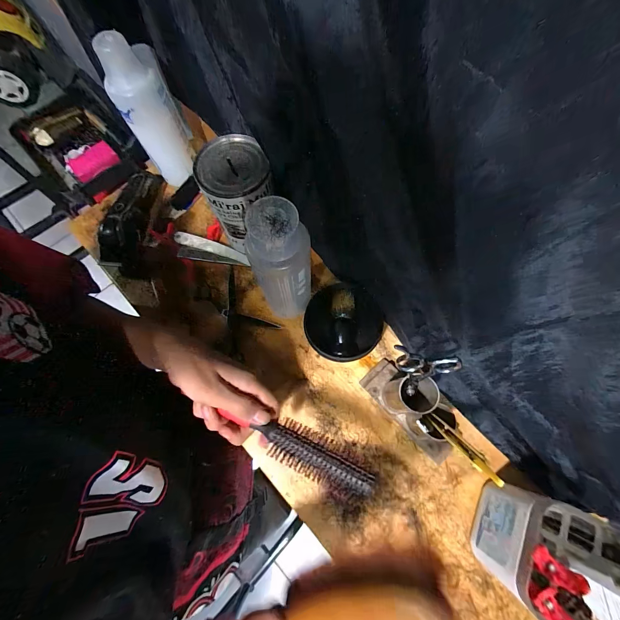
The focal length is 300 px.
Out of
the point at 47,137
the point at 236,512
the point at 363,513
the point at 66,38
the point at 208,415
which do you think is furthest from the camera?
the point at 66,38

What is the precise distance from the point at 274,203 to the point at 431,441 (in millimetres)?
317

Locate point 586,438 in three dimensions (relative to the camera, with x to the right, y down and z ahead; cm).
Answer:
(24.6, 11.4, 26.4)

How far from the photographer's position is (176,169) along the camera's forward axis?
1.495 feet

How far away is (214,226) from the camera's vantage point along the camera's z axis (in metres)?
0.455

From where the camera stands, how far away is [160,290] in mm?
435

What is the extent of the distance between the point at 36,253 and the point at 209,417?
0.274 m

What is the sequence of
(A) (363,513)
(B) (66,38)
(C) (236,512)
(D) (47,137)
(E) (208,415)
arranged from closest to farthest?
(E) (208,415) → (A) (363,513) → (C) (236,512) → (D) (47,137) → (B) (66,38)

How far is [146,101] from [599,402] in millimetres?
572

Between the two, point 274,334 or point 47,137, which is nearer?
point 274,334

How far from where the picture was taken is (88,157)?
87.1 cm

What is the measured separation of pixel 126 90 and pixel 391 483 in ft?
1.835

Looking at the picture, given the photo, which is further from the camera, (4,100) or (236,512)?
(4,100)

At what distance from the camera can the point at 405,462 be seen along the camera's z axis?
0.356 metres

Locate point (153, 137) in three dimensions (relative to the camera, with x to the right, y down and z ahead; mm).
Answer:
(-212, -234, 402)

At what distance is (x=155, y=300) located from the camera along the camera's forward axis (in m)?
0.431

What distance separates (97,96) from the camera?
3.297 feet

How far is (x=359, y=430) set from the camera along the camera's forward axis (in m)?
0.372

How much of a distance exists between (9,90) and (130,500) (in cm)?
136.6

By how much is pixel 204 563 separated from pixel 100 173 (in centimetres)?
95.2

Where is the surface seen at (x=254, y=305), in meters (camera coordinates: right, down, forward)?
(-0.080, -0.007, 0.424)

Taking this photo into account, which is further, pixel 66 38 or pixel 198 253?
pixel 66 38

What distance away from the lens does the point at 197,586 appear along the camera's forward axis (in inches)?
14.23
